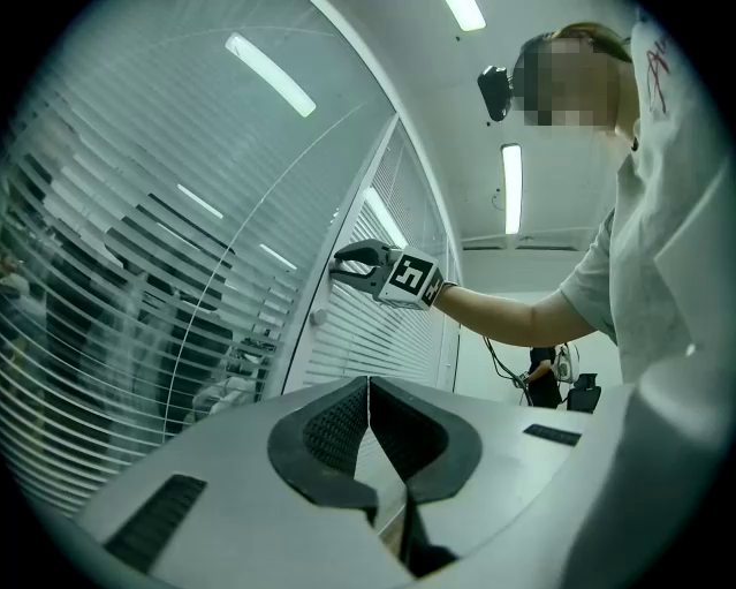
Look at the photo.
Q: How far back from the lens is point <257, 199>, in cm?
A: 25.4 cm
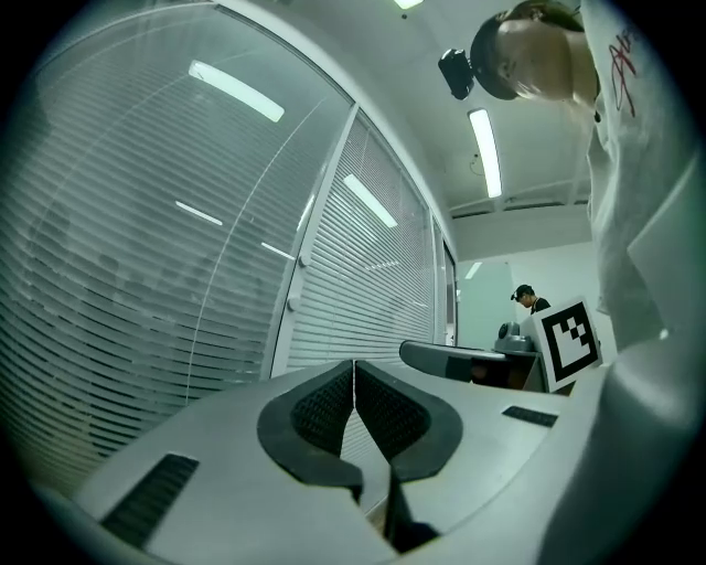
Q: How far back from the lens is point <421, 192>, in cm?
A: 136.1 cm
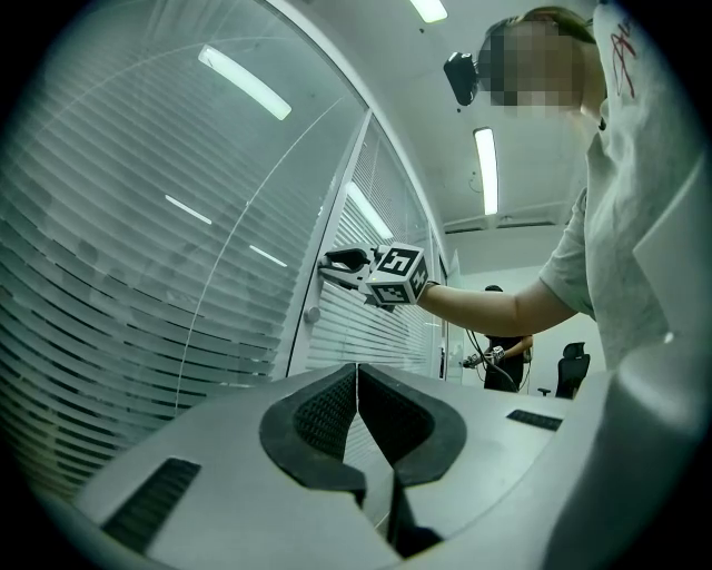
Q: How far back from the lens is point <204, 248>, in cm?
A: 20.5 cm
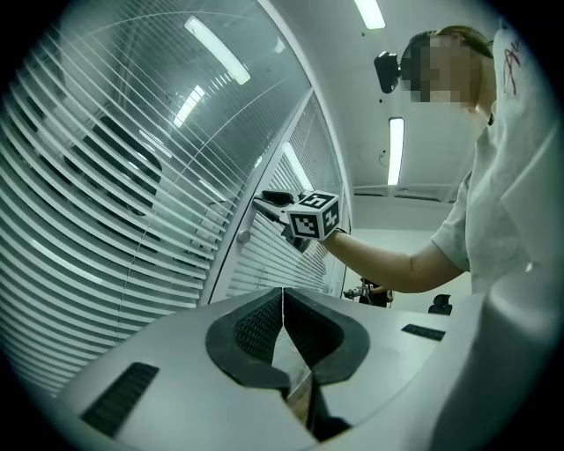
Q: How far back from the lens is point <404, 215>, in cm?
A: 241.2 cm
